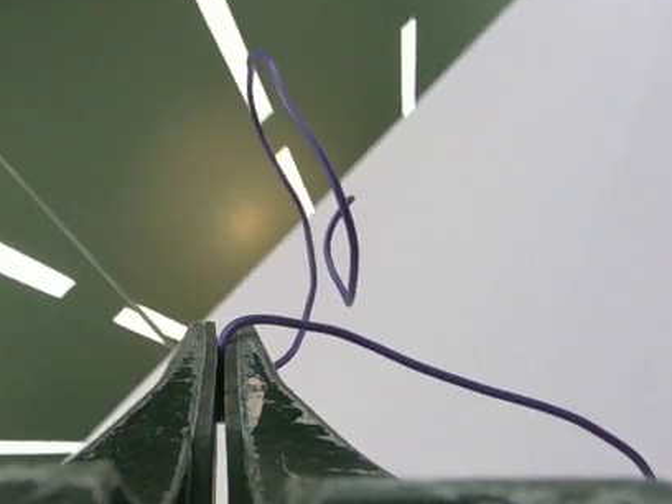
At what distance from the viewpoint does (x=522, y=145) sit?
70.2 cm

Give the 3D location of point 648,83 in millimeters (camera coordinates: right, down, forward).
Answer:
(285, -157, 702)

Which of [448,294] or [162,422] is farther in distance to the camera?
[448,294]

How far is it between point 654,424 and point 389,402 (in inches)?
8.55

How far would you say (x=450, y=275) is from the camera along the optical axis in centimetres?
68.1

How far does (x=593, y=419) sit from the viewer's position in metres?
0.64

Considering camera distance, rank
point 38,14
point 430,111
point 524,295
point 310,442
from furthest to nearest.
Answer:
1. point 38,14
2. point 430,111
3. point 524,295
4. point 310,442

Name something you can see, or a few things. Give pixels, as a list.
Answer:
- thin purple cable [448, 374]

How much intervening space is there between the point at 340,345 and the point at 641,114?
1.146ft

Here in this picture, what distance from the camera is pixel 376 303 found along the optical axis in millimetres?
682

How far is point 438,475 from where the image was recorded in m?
0.64

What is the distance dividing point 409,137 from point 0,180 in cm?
95.8

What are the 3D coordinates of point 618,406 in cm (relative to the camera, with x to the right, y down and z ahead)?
(23.5, 13.0, 64.2)

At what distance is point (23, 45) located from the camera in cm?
119.9

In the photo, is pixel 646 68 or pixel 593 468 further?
pixel 646 68

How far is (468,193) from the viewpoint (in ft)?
2.29

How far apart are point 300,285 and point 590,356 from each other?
0.26 metres

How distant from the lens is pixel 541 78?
2.344 feet
